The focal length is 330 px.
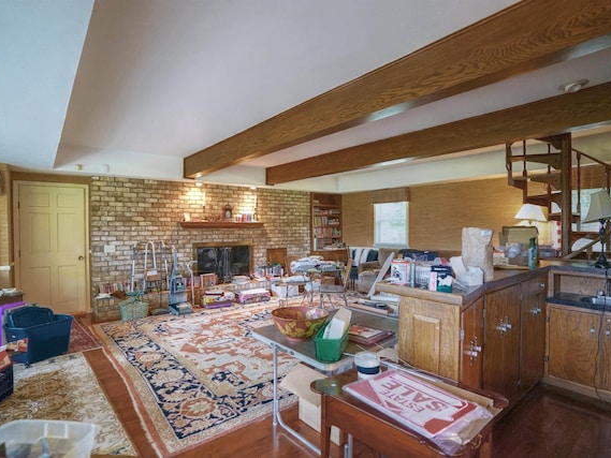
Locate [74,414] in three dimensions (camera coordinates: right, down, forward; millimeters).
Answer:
(-1732, 1395, 2535)

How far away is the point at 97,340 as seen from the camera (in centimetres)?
423

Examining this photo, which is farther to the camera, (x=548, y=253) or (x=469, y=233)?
(x=548, y=253)

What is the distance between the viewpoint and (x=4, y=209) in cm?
467

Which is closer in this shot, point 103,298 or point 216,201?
point 103,298

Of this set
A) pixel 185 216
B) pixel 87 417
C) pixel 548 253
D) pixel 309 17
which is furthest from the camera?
pixel 185 216

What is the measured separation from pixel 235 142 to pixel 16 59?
2.53 m

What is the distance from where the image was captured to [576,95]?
301cm

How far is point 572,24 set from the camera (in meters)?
1.62

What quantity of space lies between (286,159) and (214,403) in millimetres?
4303

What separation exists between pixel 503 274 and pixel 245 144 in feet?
10.1

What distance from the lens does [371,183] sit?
762cm

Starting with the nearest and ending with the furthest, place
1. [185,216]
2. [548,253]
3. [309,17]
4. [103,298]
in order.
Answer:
[309,17] → [548,253] → [103,298] → [185,216]

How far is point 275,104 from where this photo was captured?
3222mm

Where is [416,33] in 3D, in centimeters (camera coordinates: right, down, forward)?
(69, -121, 203)

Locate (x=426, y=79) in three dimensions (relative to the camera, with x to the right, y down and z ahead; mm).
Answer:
(822, -1010, 2214)

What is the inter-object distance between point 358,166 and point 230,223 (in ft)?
9.65

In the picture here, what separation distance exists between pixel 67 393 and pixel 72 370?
0.52m

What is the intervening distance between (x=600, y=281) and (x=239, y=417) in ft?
10.7

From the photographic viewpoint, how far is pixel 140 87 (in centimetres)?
282

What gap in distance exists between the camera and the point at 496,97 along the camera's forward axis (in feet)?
10.3

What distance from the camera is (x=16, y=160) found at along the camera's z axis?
4.32 meters

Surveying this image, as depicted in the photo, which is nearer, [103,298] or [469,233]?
[469,233]
